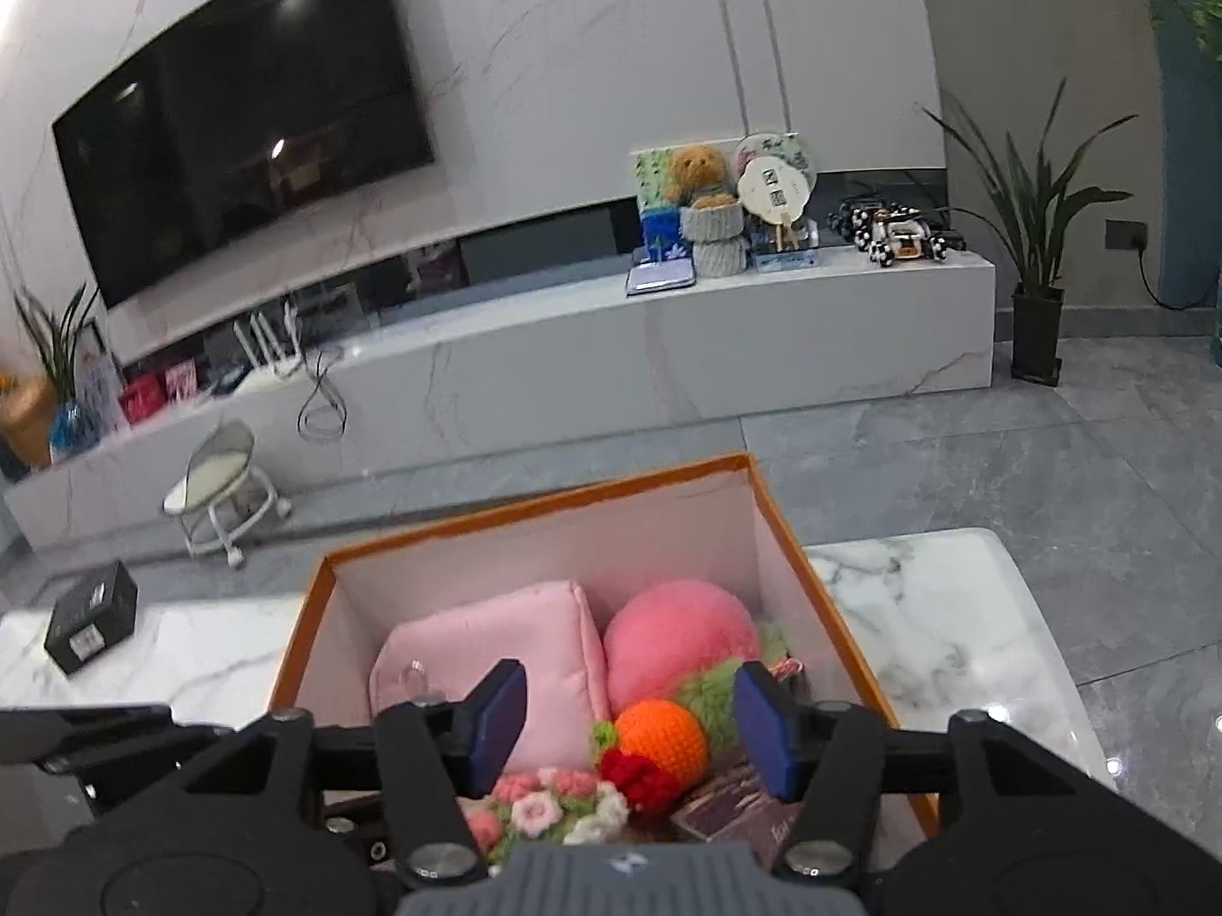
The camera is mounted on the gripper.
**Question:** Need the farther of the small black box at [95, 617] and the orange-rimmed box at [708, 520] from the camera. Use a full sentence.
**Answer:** For the small black box at [95, 617] versus the orange-rimmed box at [708, 520], the deeper object is the small black box.

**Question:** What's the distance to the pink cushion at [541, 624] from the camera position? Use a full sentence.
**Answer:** In camera coordinates, the pink cushion at [541, 624] has a depth of 28.2 centimeters.

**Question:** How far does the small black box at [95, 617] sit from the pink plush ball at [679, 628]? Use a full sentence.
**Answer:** The 3D distance between the pink plush ball at [679, 628] and the small black box at [95, 617] comes to 55.9 centimeters.

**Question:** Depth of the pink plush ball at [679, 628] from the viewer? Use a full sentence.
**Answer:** The distance from the camera to the pink plush ball at [679, 628] is 27.9 centimeters.

